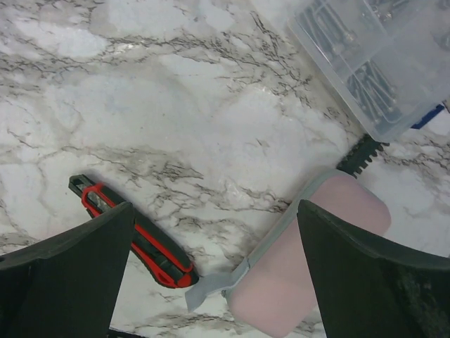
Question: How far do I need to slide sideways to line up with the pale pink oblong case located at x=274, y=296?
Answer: Right by 50 mm.

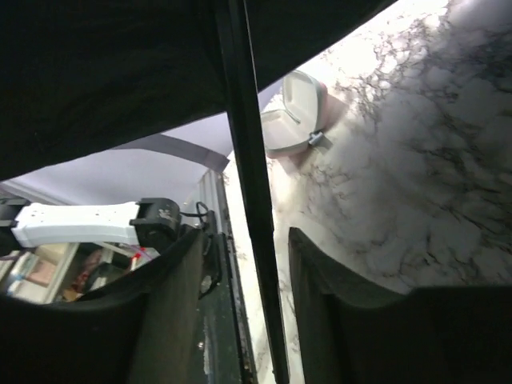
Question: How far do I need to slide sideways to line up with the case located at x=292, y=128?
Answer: Right by 69 mm.

